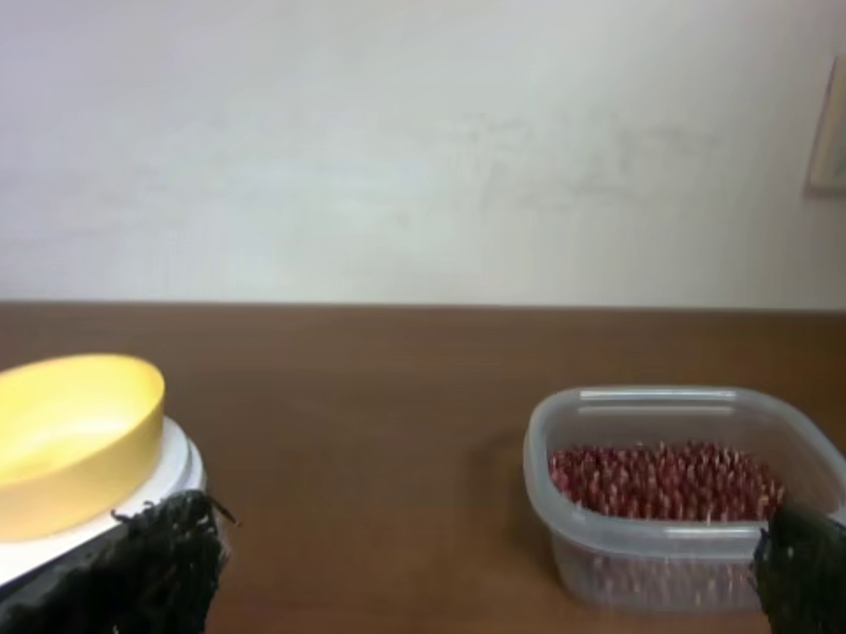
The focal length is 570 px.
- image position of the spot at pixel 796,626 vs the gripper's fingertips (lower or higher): Lower.
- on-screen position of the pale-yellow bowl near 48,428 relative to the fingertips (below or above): Above.
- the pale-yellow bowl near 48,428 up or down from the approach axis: Down.
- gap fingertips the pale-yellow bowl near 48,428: 15 inches.
